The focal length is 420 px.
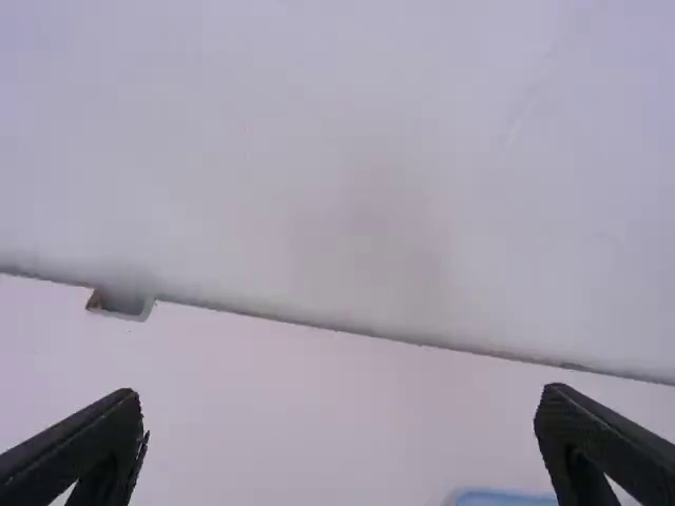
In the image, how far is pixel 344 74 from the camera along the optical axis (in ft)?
1.005

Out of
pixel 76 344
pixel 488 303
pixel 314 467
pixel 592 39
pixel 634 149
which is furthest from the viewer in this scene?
pixel 488 303

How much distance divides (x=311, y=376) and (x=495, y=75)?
0.336 m

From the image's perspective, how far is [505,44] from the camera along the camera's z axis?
288mm

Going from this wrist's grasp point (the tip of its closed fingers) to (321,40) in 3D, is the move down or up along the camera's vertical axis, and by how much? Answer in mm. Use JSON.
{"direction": "up", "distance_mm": 188}

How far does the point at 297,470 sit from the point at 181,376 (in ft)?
0.485

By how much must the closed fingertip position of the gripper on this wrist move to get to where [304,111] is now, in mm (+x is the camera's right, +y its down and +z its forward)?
(-28, -151, 232)

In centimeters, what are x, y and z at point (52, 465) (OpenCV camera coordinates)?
(-4.6, 3.4, 6.6)

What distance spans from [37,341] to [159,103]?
271 millimetres

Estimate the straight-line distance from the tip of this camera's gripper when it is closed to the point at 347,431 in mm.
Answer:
354

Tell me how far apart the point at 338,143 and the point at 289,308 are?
0.229m

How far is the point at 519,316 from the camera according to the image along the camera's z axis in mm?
498

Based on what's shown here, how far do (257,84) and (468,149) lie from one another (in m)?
0.178

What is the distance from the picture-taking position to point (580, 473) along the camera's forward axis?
0.267 feet

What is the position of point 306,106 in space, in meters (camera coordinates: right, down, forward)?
(-0.026, -0.119, 0.325)

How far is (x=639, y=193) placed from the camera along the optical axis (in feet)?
1.215

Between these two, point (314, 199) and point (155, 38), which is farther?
point (314, 199)

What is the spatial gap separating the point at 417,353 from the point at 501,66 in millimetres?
330

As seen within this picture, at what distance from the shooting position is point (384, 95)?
31.6cm

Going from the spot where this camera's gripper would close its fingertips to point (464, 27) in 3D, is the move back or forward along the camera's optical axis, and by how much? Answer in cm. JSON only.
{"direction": "forward", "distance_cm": 18.6}

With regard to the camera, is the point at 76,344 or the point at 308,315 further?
the point at 308,315

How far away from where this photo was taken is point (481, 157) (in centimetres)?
35.0

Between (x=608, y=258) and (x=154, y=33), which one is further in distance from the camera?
(x=608, y=258)

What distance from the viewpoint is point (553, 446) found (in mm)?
88

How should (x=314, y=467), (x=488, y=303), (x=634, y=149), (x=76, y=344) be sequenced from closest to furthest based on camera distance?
(x=634, y=149) < (x=314, y=467) < (x=76, y=344) < (x=488, y=303)

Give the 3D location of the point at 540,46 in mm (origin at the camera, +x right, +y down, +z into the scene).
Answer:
(142, -148, 288)

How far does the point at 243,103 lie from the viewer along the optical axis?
1.066 feet
